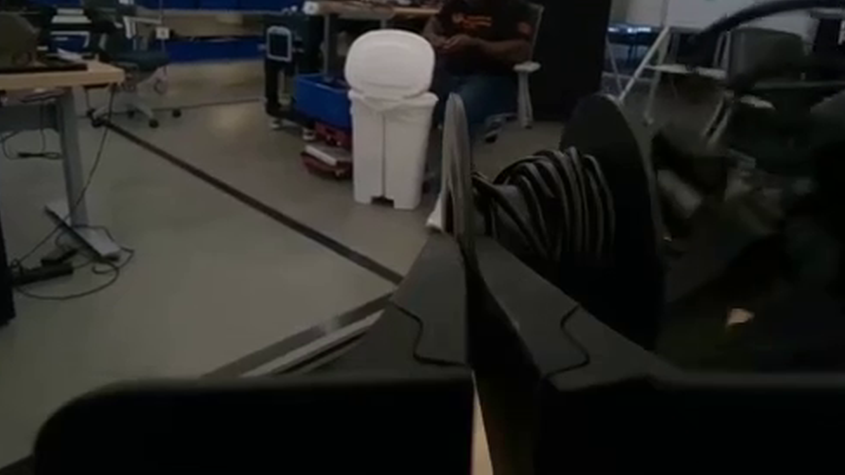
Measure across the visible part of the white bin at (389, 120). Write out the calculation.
True size ≈ 39.1 cm
Opposite edges: (352, 148), (425, 152)
Size in the image = sqrt((425 - 352)^2 + (152 - 148)^2) = 73 px
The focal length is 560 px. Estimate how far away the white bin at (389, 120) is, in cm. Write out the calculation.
Distance = focal length * true size / size in the image = 560 * 39.1 / 73 = 299.9 cm
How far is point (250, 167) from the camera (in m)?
3.48
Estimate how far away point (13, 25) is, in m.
1.86
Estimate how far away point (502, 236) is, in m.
0.13
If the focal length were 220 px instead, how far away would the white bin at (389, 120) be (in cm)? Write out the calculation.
Distance = focal length * true size / size in the image = 220 * 39.1 / 73 = 117.8 cm
